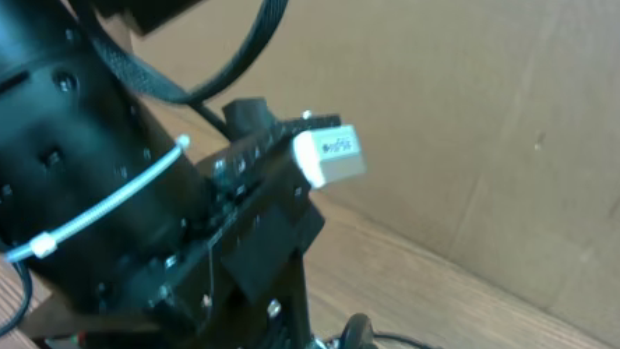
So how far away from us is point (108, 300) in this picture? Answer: Approx. 12.6 cm
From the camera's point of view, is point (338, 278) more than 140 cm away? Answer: No
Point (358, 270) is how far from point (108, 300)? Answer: Approx. 51.4 cm
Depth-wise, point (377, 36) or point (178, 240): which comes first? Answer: Point (178, 240)
